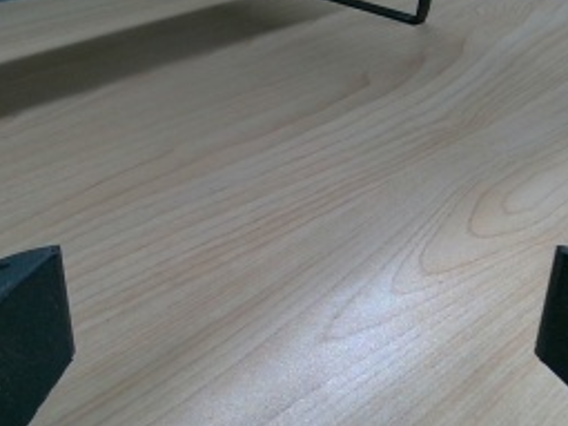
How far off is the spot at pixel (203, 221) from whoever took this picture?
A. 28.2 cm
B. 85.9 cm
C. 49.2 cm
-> A
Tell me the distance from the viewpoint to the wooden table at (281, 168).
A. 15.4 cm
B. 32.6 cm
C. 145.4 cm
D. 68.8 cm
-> B
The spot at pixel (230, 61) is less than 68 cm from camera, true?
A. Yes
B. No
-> A
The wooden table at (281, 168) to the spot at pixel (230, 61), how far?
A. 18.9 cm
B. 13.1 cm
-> A
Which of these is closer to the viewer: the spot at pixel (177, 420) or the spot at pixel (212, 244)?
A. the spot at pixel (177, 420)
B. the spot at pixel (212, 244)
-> A
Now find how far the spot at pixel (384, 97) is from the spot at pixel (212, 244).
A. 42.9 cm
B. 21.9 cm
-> B
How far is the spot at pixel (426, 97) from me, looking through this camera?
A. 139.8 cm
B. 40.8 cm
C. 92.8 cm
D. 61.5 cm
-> B
